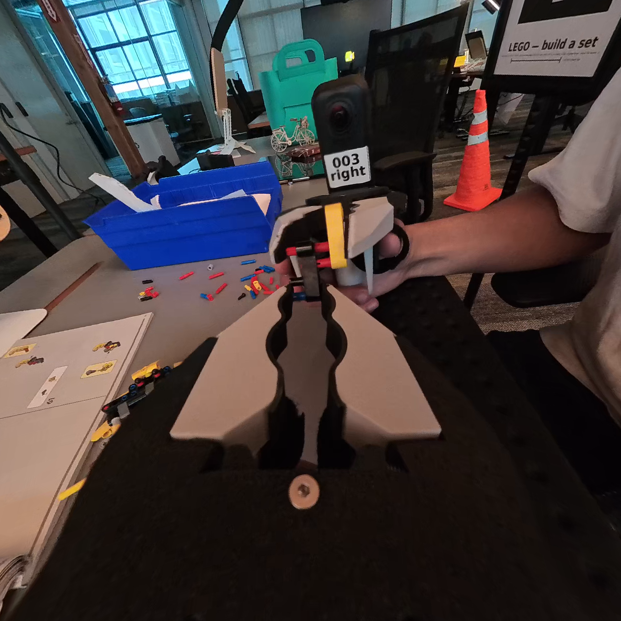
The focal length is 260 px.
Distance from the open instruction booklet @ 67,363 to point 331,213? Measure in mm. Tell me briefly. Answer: Estimated: 381 millimetres.
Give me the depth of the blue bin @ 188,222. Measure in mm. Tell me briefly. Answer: Roughly 414 millimetres.
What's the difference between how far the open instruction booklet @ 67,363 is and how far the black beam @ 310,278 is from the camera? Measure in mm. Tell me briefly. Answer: by 189 millimetres
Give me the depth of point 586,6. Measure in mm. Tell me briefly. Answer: 375 millimetres from the camera.
